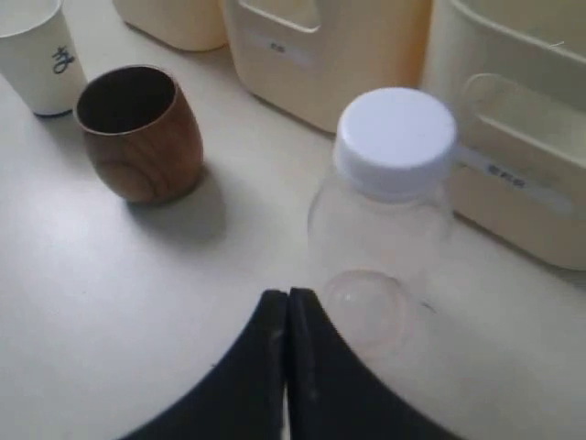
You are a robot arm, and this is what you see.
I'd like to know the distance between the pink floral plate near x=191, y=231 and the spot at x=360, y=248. I can't answer that: there isn't a pink floral plate in the photo.
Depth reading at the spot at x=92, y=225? It's 32.4 cm away.
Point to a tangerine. I don't see any tangerine in this image.
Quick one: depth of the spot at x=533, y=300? 27.2 cm from the camera.
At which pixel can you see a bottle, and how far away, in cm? x=394, y=183, 14.6 cm
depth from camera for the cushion No cushion in view, so I can't say.
